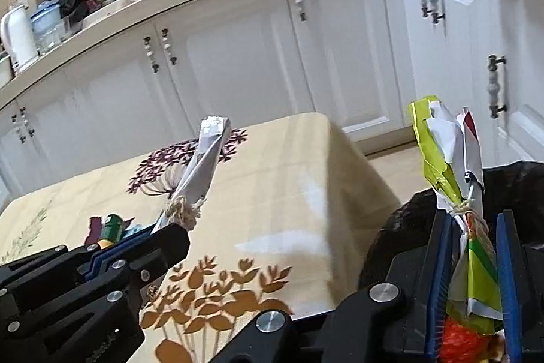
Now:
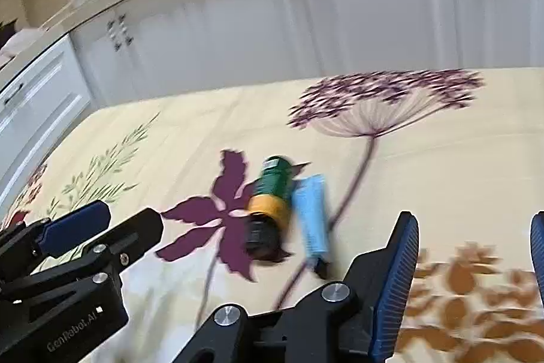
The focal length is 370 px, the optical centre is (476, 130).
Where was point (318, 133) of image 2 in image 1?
[143, 195]
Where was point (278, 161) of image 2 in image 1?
[112, 218]
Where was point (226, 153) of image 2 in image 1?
[92, 219]
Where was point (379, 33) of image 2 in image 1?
[237, 95]
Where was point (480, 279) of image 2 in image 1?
[204, 279]
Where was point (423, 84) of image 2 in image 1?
hidden
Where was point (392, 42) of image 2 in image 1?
[250, 103]
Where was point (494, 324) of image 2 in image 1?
[206, 306]
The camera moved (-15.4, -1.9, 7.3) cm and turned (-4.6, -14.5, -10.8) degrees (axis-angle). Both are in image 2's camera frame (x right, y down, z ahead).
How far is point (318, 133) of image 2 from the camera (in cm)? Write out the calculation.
Match in image 1: (143, 195)
Lens distortion: too large to triangulate
Depth ≈ 27.7 cm
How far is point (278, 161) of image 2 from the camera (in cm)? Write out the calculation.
Match in image 1: (112, 218)
Lens distortion: too large to triangulate
Depth ≈ 21.9 cm
